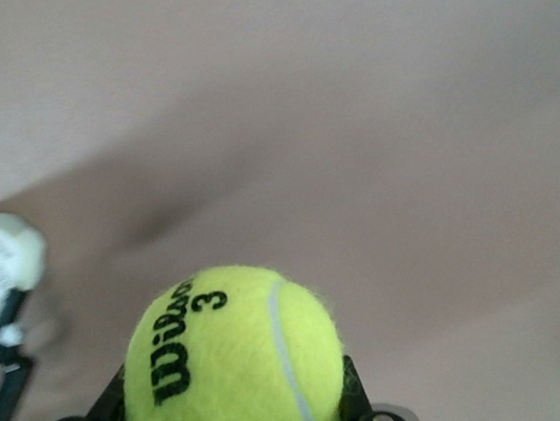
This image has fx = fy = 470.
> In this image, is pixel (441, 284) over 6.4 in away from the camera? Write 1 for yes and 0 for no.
1
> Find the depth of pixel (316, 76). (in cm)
about 33.3 cm
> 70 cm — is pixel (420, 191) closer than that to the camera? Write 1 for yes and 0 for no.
1
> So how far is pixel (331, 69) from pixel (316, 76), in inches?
about 0.5 in
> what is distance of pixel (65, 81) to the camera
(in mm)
about 338 mm
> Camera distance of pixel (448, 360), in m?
about 0.428 m
